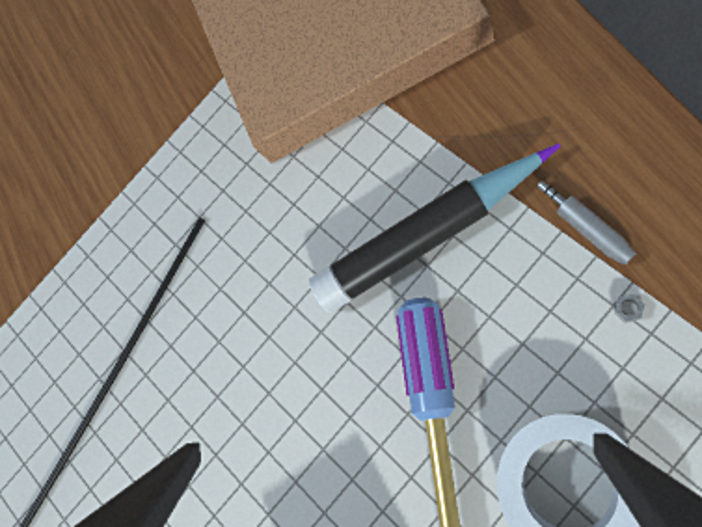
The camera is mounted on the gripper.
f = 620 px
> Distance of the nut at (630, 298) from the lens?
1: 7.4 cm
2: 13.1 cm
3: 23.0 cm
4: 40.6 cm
3: 23.0 cm
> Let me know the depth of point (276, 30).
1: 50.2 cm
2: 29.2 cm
2: 29.2 cm
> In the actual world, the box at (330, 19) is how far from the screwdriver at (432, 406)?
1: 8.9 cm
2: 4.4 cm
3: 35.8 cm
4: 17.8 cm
4: 17.8 cm
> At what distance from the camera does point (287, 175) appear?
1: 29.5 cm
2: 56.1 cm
1: 29.5 cm
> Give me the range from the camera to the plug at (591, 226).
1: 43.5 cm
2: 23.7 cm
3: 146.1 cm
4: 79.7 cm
2: 23.7 cm
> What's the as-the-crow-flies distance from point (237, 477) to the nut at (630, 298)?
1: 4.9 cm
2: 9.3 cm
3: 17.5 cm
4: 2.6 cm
3: 17.5 cm
